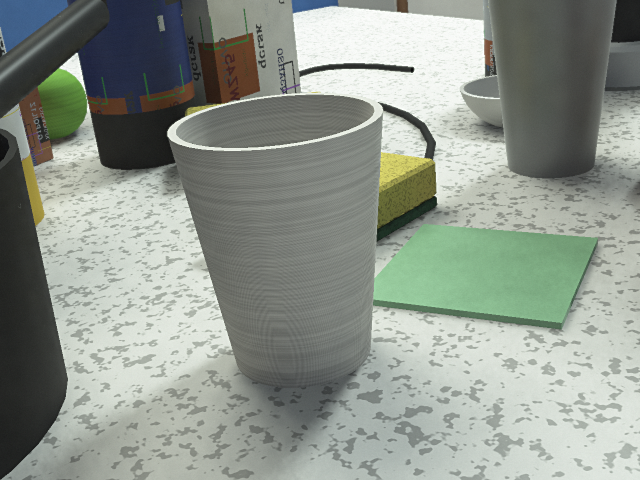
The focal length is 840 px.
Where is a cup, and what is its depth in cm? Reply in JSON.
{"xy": [288, 228], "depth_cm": 27.7}
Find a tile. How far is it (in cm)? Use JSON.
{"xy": [487, 274], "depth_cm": 37.5}
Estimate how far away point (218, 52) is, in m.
0.61
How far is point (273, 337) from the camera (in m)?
0.30
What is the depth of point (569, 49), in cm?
45.5
